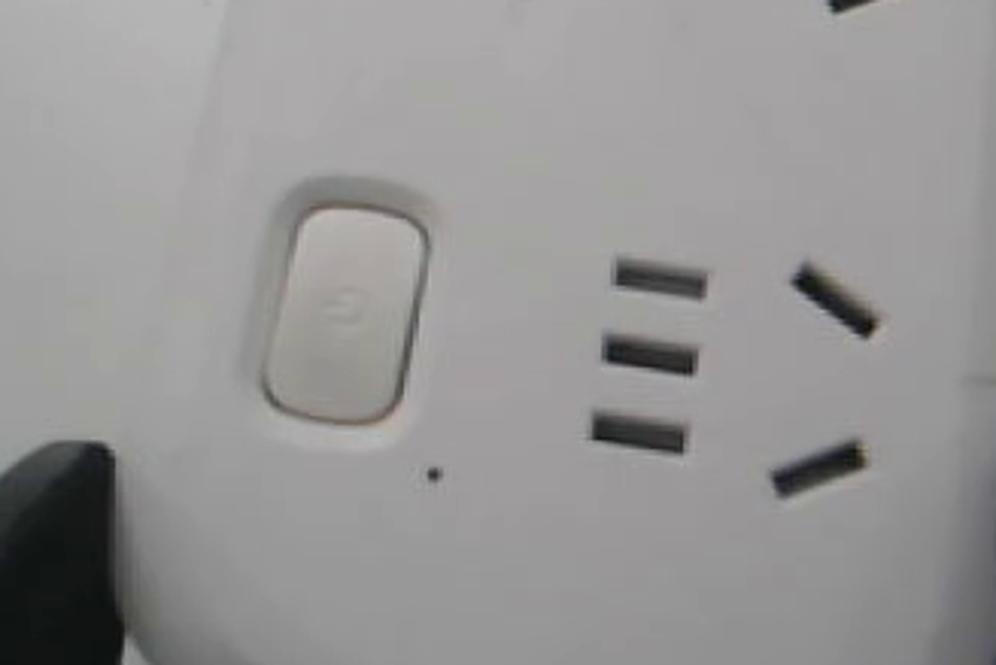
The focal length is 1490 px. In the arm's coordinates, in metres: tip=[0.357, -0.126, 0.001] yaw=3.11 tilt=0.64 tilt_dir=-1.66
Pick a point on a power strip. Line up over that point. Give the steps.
Power strip: pixel (587, 305)
Where the gripper would land: (553, 610)
Error right in the picture ≈ 0.001 m
Error up in the picture ≈ 0.023 m
Picture right, in the arm's axes = (cos(yaw), sin(yaw)) = (cos(3.11), sin(3.11)) = (-1.000, 0.032)
Picture up, in the arm's axes = (-sin(yaw), cos(yaw)) = (-0.032, -1.000)
Move = error right · picture right + error up · picture up = 0.001 · (-1.000, 0.032) + 0.023 · (-0.032, -1.000) = (-0.002, -0.023) m
New position = tip + move = (0.357, -0.126) + (-0.002, -0.023) = (0.355, -0.149) m
Length of the move = √((-0.002)² + (-0.023)²) = 0.023 m
Lined up to begin with (within 0.02 m)? 0.023 ≥ 0.02, so no
